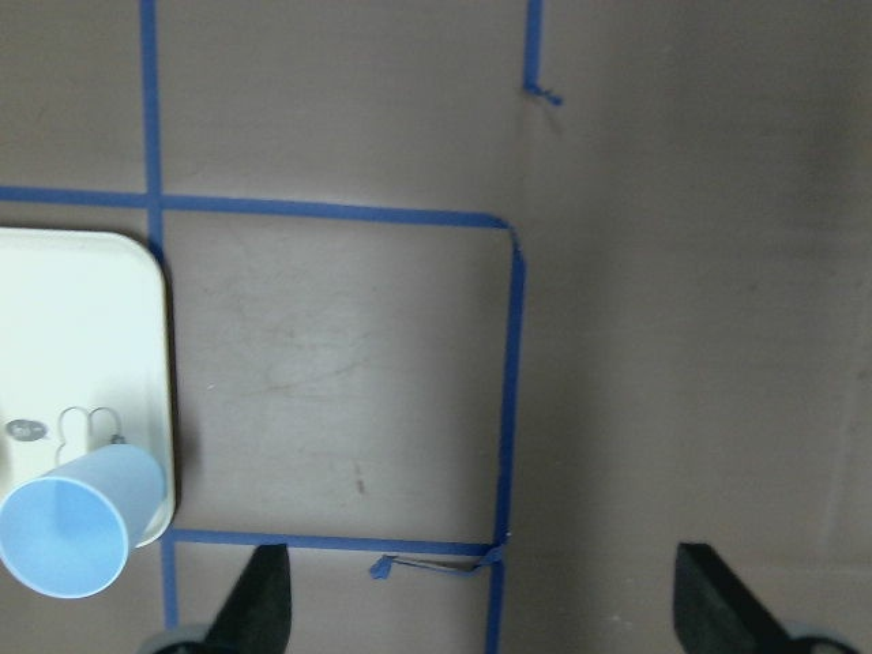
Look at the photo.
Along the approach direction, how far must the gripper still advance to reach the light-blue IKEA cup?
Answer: That'd be 8.6 inches.
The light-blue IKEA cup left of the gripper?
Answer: yes
